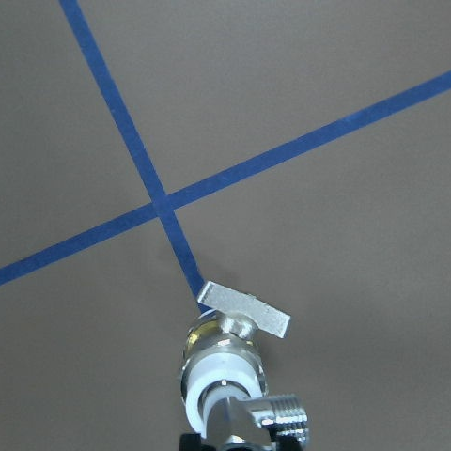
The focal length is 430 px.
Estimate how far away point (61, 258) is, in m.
0.271
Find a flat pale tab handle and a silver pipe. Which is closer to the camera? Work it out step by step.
Flat pale tab handle: pixel (243, 312), depth ≈ 21.8 cm
Silver pipe: pixel (263, 420), depth ≈ 15.3 cm
Depths: 15.3 < 21.8
Closer to the camera: silver pipe
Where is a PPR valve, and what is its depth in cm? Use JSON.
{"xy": [225, 361], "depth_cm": 19.4}
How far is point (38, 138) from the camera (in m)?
0.265
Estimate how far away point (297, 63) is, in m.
0.257
